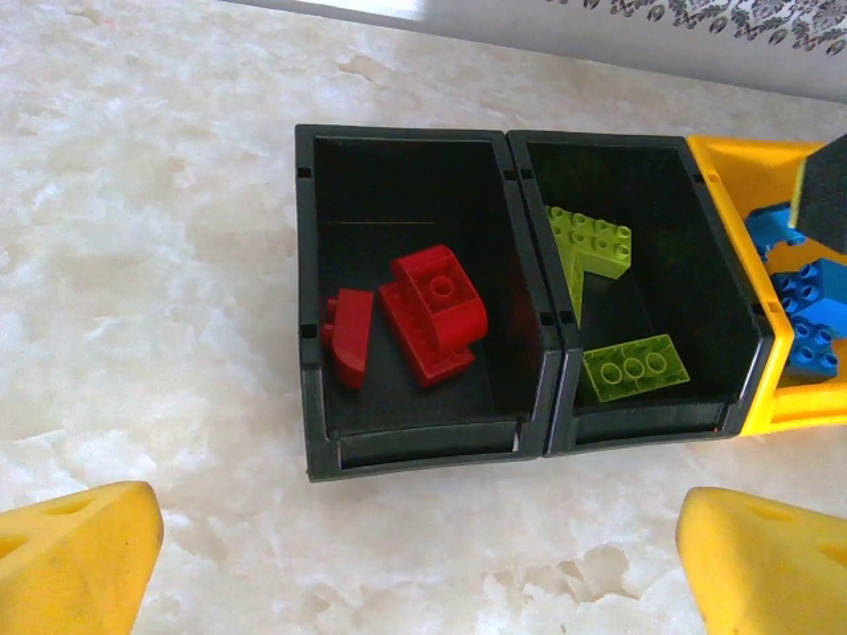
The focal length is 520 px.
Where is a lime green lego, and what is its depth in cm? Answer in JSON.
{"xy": [618, 371], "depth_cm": 30.6}
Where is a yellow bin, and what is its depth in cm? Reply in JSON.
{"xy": [751, 175], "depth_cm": 34.6}
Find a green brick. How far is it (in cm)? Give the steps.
Pixel: (601, 244)
Edges: (582, 261), (594, 220)
Apparent span = sqrt((594 - 582)^2 + (261 - 220)^2) = 43 px
True span: about 3.0 cm
Depth = focal length * true span / apparent span = 520 * 3.0 / 43 = 36.3 cm
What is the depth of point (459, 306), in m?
0.282
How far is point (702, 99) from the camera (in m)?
0.473
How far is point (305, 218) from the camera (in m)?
0.253
